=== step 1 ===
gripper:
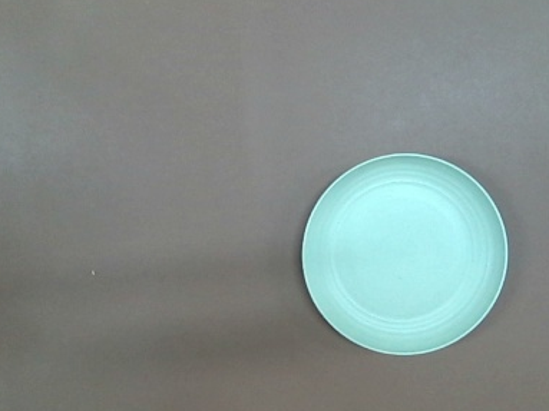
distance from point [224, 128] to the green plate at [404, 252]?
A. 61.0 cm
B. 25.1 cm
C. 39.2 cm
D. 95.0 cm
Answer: B.
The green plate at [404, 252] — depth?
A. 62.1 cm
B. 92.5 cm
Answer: A.
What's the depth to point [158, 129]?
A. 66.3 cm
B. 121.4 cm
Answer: A.
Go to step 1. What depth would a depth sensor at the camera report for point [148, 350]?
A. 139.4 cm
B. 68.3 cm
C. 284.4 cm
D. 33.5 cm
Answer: B.
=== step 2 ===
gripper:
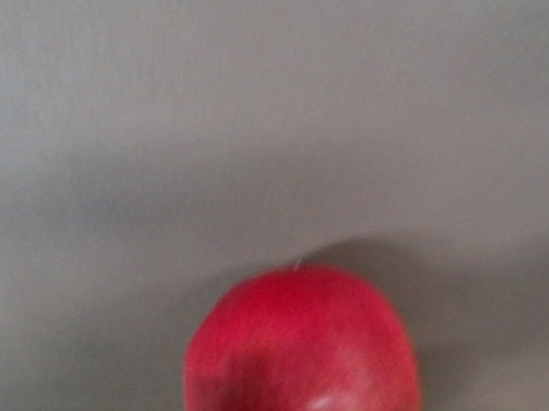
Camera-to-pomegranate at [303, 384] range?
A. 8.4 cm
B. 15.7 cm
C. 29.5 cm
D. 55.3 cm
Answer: B.
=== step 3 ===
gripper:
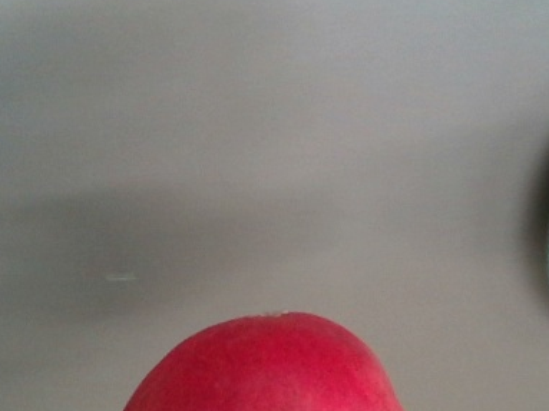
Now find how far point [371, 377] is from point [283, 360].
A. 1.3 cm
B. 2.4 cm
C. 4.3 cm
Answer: B.
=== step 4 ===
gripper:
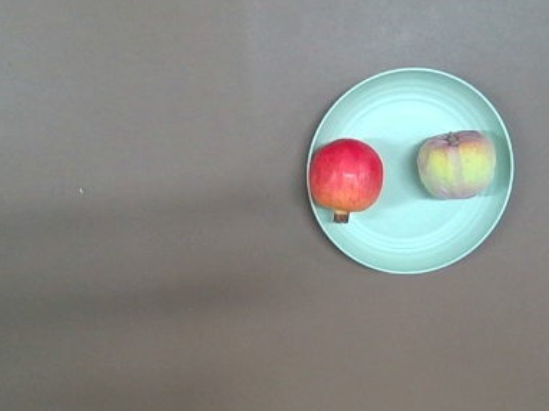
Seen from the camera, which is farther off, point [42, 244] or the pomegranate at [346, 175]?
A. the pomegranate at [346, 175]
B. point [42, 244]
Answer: B.
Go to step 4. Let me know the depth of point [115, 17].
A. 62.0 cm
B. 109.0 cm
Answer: A.
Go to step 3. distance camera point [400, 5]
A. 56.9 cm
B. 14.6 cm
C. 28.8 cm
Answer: C.
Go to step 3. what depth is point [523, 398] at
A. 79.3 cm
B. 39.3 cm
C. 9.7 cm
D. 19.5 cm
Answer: B.
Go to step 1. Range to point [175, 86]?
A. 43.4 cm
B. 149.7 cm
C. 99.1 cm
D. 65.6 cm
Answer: D.
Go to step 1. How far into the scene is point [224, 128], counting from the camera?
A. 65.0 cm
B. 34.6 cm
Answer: A.
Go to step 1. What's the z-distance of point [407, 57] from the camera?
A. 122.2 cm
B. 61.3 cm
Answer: B.
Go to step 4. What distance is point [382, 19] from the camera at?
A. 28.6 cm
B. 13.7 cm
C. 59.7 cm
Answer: C.
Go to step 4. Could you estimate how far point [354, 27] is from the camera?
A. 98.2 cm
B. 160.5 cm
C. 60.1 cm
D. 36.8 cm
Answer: C.
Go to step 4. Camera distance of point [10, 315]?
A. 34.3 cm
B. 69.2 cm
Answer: B.
